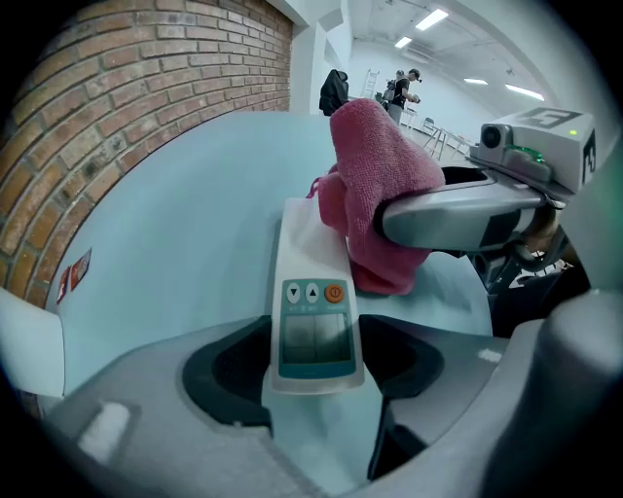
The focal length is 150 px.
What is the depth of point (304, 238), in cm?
11.8
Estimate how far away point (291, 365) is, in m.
0.076
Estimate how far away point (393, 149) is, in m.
0.061
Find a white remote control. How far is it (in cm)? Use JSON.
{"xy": [313, 311], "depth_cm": 9.4}
